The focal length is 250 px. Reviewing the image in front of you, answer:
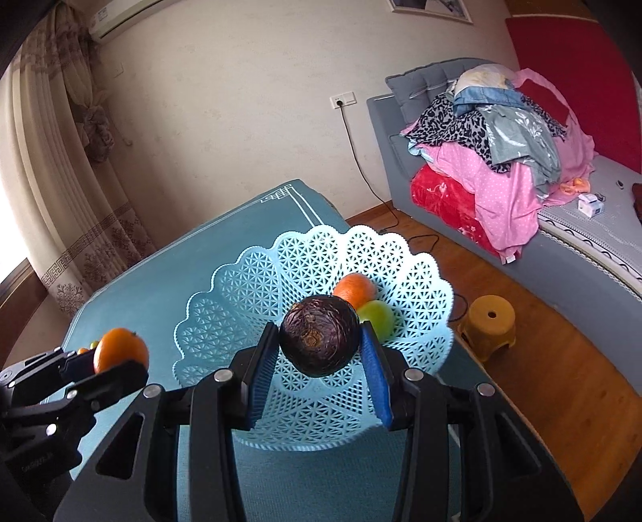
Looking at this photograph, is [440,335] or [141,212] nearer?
[440,335]

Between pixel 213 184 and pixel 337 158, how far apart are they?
83.7 cm

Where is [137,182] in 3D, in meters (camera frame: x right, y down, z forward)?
(-1.154, -0.525, 1.197)

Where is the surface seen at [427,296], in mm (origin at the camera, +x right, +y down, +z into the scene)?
(83, 24, 175)

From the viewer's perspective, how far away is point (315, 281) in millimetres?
257

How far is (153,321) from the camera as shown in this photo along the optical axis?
327mm

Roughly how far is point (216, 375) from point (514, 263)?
1226 mm

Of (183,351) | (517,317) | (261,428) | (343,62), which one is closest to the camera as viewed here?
(261,428)

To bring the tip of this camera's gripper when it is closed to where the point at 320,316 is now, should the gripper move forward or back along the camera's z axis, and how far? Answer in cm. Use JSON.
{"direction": "back", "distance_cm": 1.9}

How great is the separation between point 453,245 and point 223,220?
4.081 feet

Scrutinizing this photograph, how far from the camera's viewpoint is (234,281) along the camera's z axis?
240 millimetres

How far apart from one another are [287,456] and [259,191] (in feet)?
5.072

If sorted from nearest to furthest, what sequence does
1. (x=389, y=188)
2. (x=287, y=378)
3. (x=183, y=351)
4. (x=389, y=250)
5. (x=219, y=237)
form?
(x=183, y=351), (x=287, y=378), (x=389, y=250), (x=219, y=237), (x=389, y=188)

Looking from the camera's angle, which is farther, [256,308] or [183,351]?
[256,308]

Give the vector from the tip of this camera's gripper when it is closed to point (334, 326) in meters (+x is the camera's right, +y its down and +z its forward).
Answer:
(0.006, -0.009, -0.021)

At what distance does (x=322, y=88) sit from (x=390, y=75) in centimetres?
55.0

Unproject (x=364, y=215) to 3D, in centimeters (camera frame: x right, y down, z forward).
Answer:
(34.5, -37.3, 180.0)

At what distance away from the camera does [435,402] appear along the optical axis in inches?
2.37

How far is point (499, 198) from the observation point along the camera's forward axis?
2.664ft

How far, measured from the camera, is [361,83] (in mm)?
1337

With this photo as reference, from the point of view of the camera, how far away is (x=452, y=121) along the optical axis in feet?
3.351

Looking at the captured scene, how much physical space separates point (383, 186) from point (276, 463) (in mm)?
1851

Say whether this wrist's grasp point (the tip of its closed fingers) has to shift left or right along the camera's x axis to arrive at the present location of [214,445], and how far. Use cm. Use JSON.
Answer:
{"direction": "left", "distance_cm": 2.8}

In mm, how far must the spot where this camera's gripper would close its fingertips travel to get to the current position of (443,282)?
95

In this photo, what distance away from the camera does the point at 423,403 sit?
6.1cm

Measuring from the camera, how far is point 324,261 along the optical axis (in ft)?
0.848

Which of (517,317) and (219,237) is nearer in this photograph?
(219,237)
